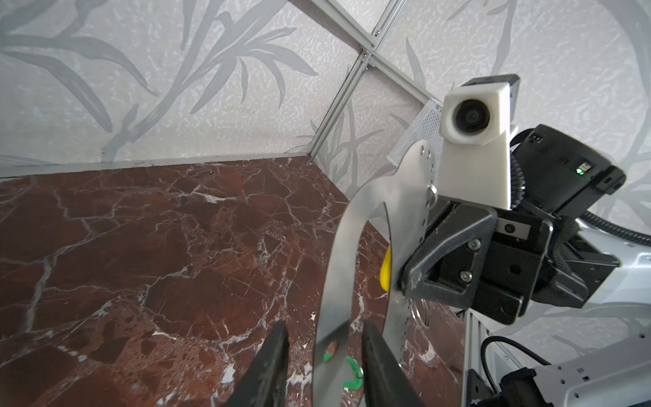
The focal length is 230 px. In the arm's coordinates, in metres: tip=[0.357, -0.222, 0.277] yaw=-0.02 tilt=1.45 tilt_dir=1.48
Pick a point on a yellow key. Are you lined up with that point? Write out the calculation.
Yellow key: pixel (387, 270)
Where the gripper would land if lowered straight down: (322, 334)
Offset right in the image ≈ 0.029 m
Offset up in the image ≈ 0.031 m
Image right, in the arm's axes = (cos(yaw), sin(yaw)) = (cos(-0.02), sin(-0.02)) = (1.000, -0.020)
Image up, in the arm's axes = (-sin(yaw), cos(yaw)) = (0.020, 1.000)
Move = offset right × image right + offset up × image up = 0.029 × (1.000, -0.020) + 0.031 × (0.020, 1.000) = (0.030, 0.030) m
Target = tip + move = (0.357, -0.222) + (0.030, 0.030) = (0.387, -0.192) m
Length of the move = √(0.030² + 0.030²) = 0.042 m
Lined up (within 0.02 m)? 0.042 ≥ 0.02, so no
